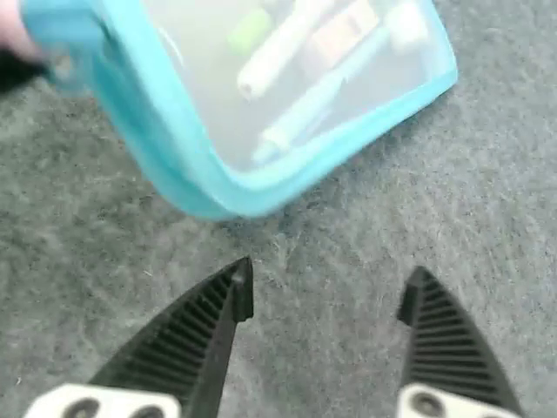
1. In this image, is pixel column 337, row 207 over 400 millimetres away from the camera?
Nope.
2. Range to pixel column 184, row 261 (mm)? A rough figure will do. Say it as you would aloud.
One hundred eighty-five millimetres.
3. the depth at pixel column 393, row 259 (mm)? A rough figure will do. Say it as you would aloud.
Two hundred nineteen millimetres.
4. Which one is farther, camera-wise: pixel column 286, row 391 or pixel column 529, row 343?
Pixel column 529, row 343.
